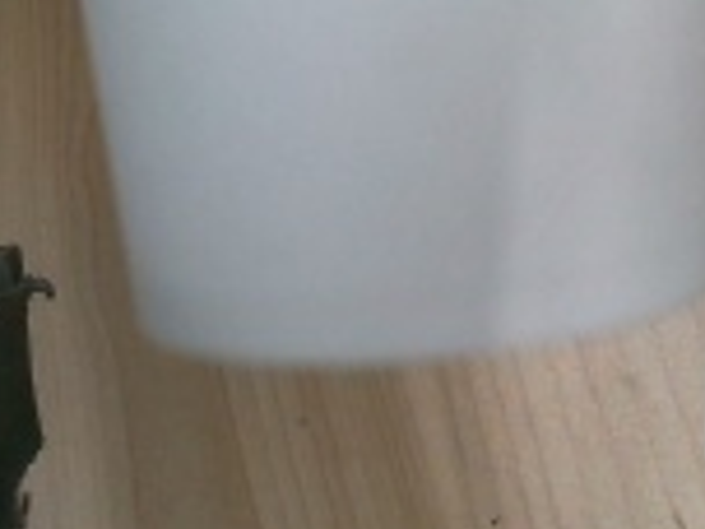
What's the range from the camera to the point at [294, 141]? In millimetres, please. 92 millimetres or so.
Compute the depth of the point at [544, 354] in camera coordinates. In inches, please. It's about 7.3 inches away.
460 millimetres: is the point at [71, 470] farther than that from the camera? no
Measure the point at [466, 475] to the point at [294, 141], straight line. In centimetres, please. Estimated: 10.2 centimetres.
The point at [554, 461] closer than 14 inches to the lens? yes
